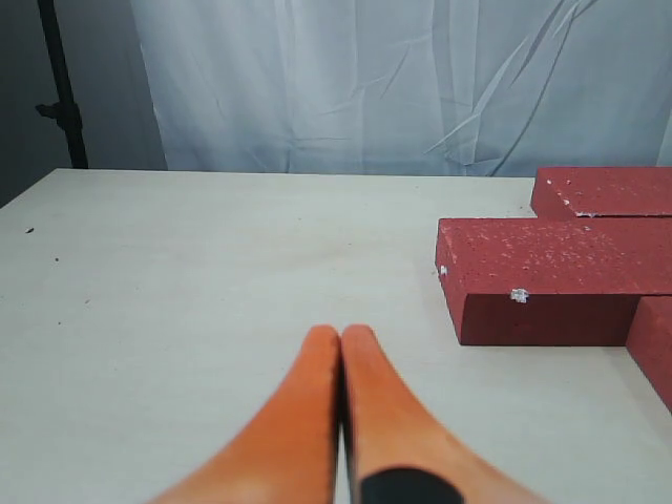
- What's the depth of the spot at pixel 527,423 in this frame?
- roughly 33.6 cm
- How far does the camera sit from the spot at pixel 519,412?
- roughly 34.3 cm
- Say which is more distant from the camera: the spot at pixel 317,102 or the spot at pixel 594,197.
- the spot at pixel 317,102
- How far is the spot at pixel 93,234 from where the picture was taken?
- roughly 55.7 cm
